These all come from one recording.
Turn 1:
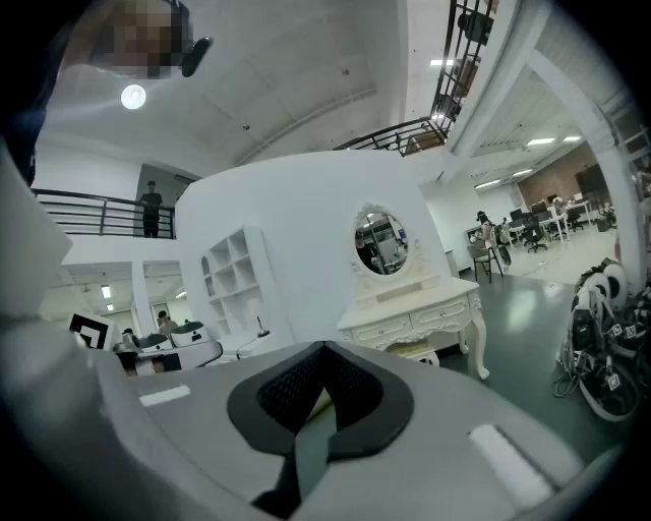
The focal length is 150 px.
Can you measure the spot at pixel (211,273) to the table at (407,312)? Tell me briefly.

~2.01 m

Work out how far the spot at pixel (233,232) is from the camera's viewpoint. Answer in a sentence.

The spot at pixel (233,232) sits about 1.47 m away.

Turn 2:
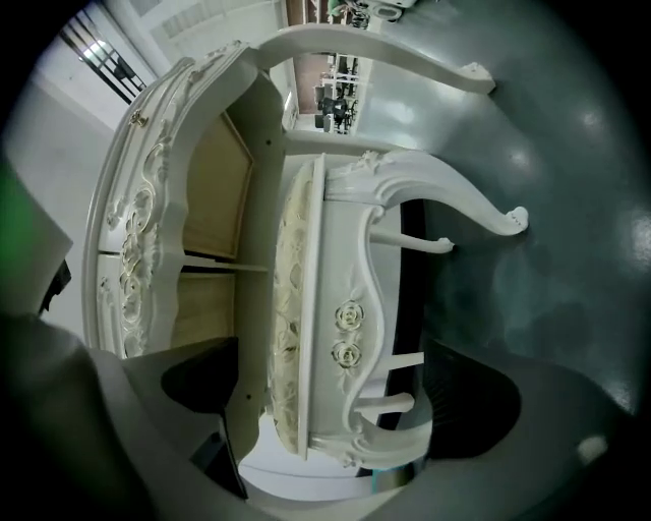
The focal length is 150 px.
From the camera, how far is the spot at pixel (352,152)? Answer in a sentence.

That's 0.48 m.

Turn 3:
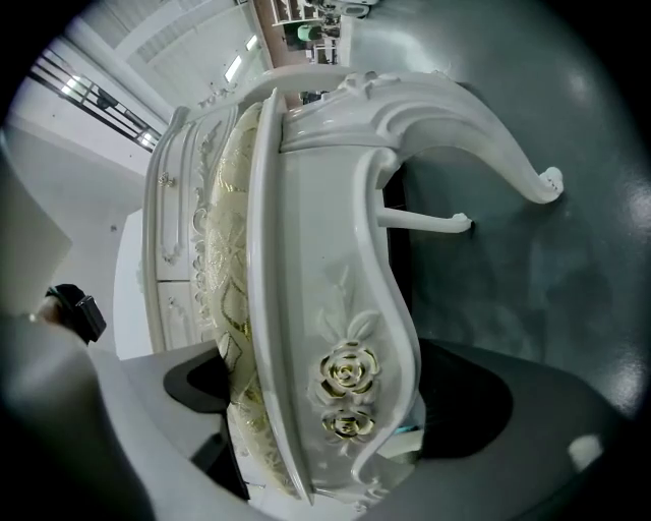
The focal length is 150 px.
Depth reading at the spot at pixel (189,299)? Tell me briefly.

0.22 m.

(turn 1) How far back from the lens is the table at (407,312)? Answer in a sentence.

Its depth is about 0.87 m.

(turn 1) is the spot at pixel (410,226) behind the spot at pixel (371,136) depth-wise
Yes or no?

No.

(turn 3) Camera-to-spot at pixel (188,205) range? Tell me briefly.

Close to 0.22 m.

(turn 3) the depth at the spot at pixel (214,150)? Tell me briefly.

Looks like 0.20 m.

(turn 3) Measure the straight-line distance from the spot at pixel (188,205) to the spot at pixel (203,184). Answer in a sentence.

It's about 0.05 m.

